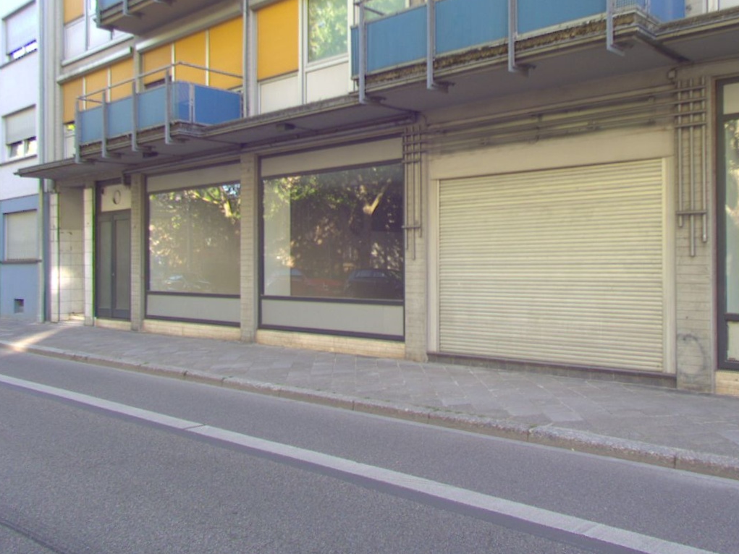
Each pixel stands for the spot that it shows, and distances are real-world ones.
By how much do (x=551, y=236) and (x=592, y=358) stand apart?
157 cm

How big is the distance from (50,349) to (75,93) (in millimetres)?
7162

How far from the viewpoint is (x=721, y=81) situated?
24.9ft

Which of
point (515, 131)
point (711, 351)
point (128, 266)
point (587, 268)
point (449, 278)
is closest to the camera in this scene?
point (711, 351)

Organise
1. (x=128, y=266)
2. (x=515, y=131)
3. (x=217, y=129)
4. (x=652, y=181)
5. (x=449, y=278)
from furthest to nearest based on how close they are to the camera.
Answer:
(x=128, y=266) → (x=217, y=129) → (x=449, y=278) → (x=515, y=131) → (x=652, y=181)

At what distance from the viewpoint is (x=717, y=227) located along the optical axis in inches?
302

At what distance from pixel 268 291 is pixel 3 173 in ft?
39.4

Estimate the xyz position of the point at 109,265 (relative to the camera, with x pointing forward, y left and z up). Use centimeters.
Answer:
(1702, 604, 29)

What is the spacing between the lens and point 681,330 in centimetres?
797

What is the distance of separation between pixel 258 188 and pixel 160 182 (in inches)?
132

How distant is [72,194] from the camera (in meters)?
18.9

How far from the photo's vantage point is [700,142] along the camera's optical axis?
7.71 m

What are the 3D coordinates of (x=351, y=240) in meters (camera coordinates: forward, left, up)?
(20.58, 0.50, 1.01)

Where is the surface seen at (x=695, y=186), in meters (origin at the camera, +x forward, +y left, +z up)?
(7.71, -3.55, 0.96)

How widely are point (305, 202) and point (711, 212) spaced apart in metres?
12.9

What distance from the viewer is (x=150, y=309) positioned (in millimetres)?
15806

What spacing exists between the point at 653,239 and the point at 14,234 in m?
18.4

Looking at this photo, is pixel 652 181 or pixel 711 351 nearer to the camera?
pixel 711 351

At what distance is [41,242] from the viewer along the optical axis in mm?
18753

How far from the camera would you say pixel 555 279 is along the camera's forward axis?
9.08 m

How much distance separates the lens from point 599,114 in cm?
855

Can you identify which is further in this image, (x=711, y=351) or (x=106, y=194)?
(x=106, y=194)

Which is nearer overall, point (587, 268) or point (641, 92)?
point (641, 92)
